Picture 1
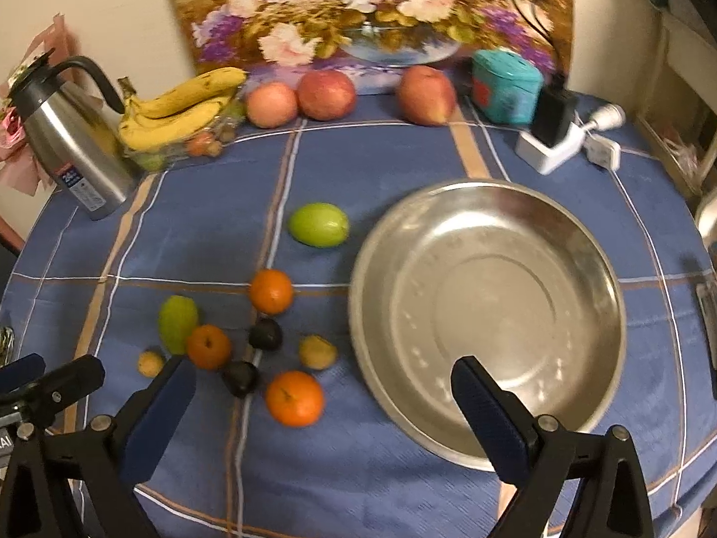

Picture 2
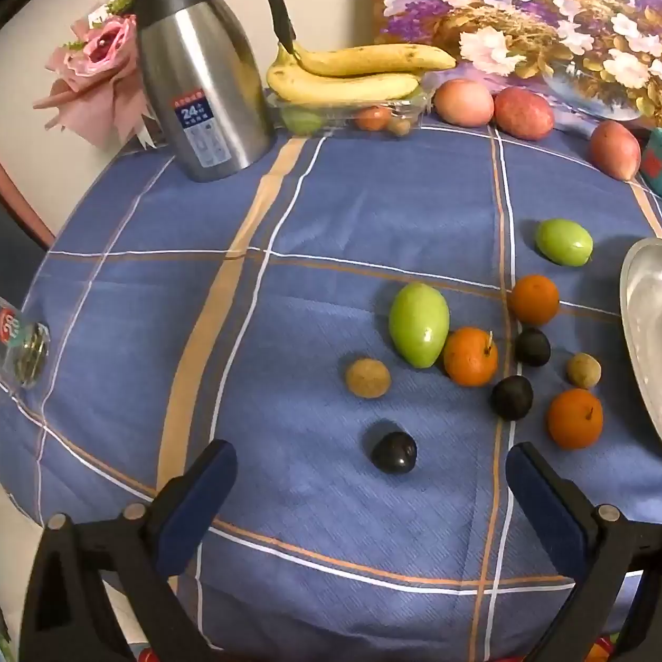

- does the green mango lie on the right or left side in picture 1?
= left
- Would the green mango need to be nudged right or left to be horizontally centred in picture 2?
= left
